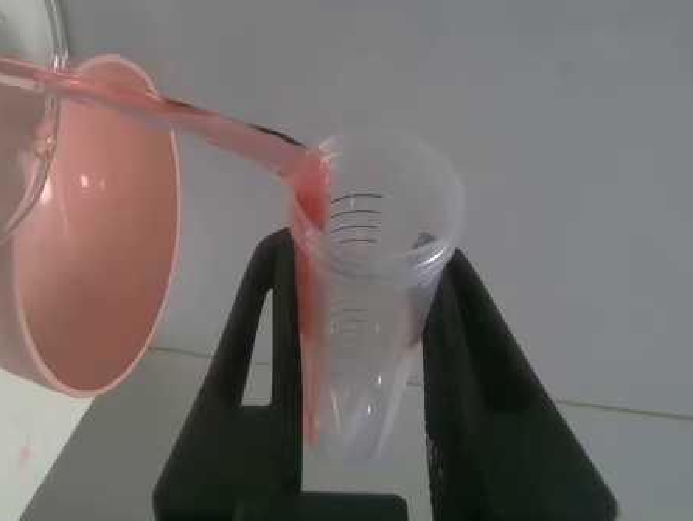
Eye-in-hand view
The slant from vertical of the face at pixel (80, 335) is 27°.
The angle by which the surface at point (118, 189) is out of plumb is 32°.
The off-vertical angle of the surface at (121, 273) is 21°.
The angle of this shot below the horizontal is 1°.
